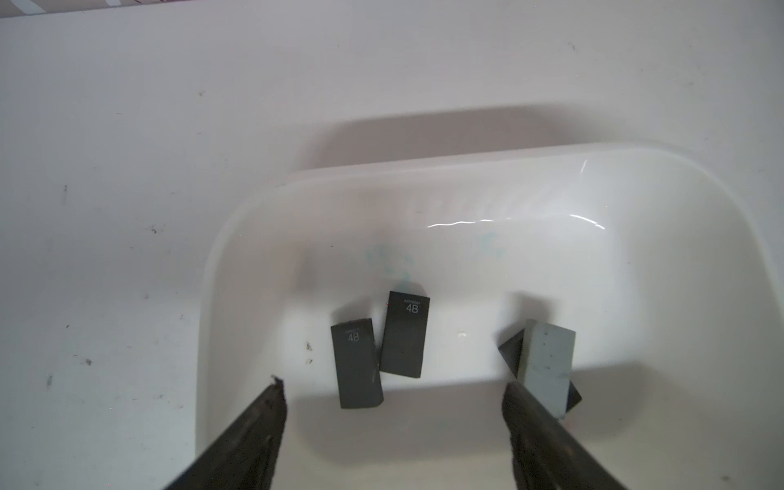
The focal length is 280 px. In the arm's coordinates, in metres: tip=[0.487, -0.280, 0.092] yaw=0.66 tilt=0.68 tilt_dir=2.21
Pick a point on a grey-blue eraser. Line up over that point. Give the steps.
Grey-blue eraser: pixel (546, 364)
Where the gripper would land: (389, 357)
Offset right in the image ≈ 0.086 m
Offset up in the image ≈ -0.002 m
Image right, in the arm's axes = (cos(yaw), sin(yaw)) = (cos(0.66), sin(0.66)) = (0.790, 0.613)
Image up, in the arm's axes = (-sin(yaw), cos(yaw)) = (-0.613, 0.790)
Move = offset right * image right + offset up * image up = 0.086 * (0.790, 0.613) + (-0.002) * (-0.613, 0.790) = (0.069, 0.051) m
Target = tip + move = (0.487, -0.280) + (0.069, 0.051) = (0.556, -0.229) m
Length of the move = sqrt(0.069^2 + 0.051^2) = 0.086 m
Lined up before the move (within 0.02 m)? 0.086 >= 0.02, so no
